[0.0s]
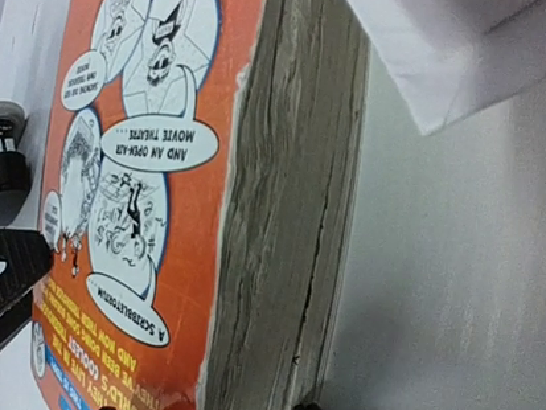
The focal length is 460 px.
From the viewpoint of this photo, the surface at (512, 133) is 2.8in away.
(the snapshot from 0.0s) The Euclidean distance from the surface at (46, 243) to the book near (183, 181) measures 3.2in.
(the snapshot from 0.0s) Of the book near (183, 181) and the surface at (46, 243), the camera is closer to the book near (183, 181).
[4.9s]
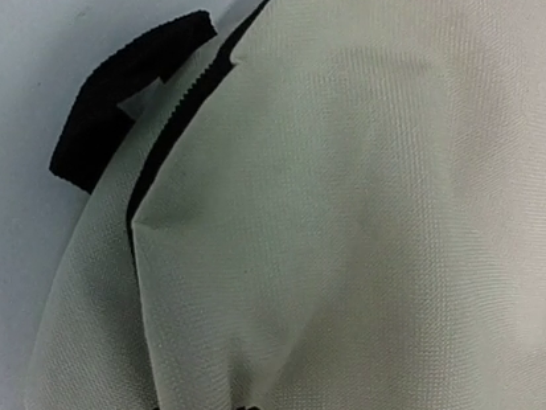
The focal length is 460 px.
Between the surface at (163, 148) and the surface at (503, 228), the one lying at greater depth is the surface at (503, 228).
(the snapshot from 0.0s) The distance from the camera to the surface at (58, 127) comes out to 5.9in.
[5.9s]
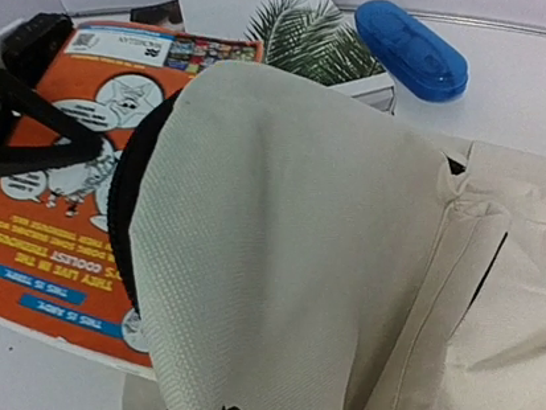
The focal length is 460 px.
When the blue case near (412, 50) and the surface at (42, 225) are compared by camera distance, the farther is the blue case near (412, 50).
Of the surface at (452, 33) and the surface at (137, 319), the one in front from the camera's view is the surface at (137, 319).
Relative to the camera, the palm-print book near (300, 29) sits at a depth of 18.0in.
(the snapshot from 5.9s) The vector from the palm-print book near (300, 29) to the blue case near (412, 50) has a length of 4.7in.
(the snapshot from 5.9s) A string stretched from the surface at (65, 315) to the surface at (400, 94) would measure 14.7in.
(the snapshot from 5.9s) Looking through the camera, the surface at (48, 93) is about 9.3in away.
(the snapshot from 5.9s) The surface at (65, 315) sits 7.2in from the camera.
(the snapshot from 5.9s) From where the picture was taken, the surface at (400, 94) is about 17.3in away.
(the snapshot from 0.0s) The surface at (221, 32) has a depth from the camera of 3.4in.
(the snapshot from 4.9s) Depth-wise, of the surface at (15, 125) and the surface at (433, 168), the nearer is the surface at (15, 125).
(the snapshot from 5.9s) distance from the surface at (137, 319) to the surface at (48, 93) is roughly 5.7in
